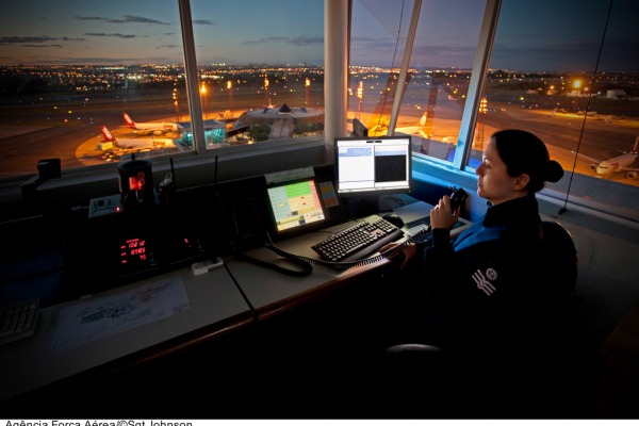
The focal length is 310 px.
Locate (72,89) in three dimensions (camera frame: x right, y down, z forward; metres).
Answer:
(-2.25, -1.12, 2.81)

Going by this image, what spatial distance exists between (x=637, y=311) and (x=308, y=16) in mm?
3409

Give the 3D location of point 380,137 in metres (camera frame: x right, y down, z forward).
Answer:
(0.41, -0.50, 2.05)

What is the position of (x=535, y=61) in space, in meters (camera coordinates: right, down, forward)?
(1.85, -1.31, 2.65)

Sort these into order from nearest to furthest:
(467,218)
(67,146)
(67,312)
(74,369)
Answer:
(74,369) → (67,312) → (467,218) → (67,146)

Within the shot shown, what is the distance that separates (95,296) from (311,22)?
305 centimetres

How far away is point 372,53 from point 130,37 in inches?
100

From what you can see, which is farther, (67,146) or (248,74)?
(67,146)

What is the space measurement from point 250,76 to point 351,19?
53.2 inches

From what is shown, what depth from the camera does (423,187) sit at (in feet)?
7.75

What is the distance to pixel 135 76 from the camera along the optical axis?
3027mm

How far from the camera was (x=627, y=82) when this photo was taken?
6.25 ft

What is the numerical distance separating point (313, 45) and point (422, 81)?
1252 millimetres

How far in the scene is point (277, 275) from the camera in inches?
57.2

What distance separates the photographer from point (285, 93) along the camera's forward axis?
24.5 ft

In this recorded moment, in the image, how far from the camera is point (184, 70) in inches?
101

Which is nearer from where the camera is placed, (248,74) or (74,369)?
(74,369)

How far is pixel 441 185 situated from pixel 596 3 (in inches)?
51.6

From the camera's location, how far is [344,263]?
1.50 m

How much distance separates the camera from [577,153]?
1835mm

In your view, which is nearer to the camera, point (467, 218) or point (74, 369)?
point (74, 369)

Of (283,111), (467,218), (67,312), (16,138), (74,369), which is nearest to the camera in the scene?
(74,369)

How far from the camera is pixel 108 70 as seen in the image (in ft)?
9.98
